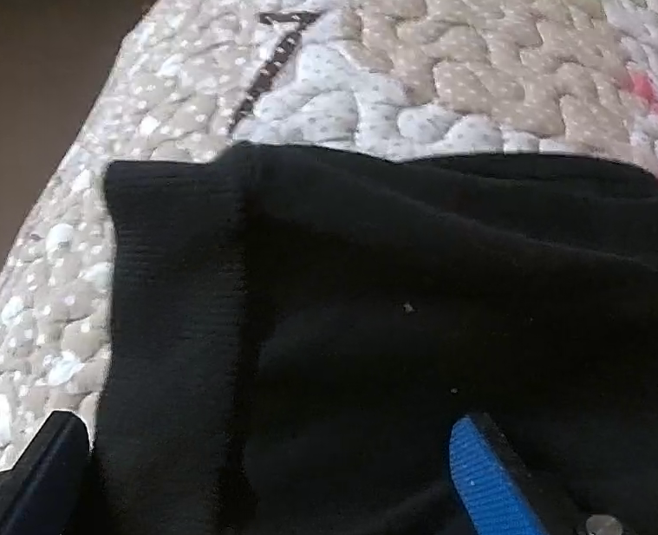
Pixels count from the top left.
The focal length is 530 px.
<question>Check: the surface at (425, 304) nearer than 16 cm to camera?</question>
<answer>yes</answer>
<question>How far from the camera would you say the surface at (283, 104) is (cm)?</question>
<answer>16.6 cm</answer>
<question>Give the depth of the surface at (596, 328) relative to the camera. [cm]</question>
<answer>11.8 cm</answer>
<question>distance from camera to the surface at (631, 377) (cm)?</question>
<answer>11.9 cm</answer>
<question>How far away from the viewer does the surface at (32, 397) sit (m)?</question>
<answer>0.136 m</answer>
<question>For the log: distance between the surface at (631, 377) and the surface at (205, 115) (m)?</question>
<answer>0.151 m</answer>
